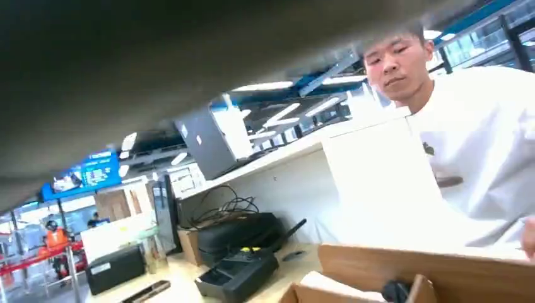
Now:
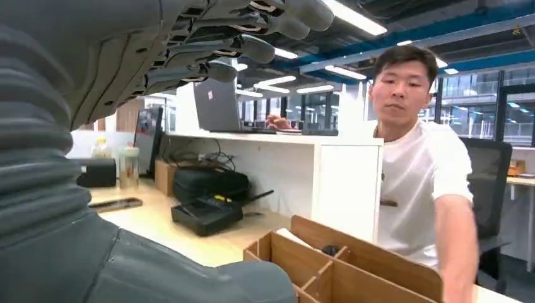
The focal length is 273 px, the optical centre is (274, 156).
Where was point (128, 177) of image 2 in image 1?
[154, 258]
